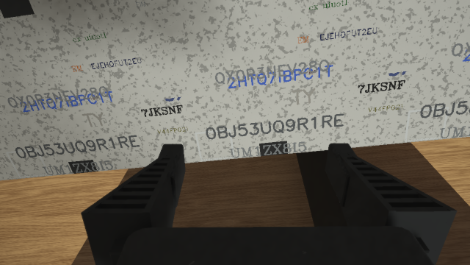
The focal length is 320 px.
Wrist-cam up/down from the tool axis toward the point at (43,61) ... up
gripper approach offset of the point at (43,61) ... 129 mm
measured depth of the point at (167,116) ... 273 mm
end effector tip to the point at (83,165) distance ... 219 mm
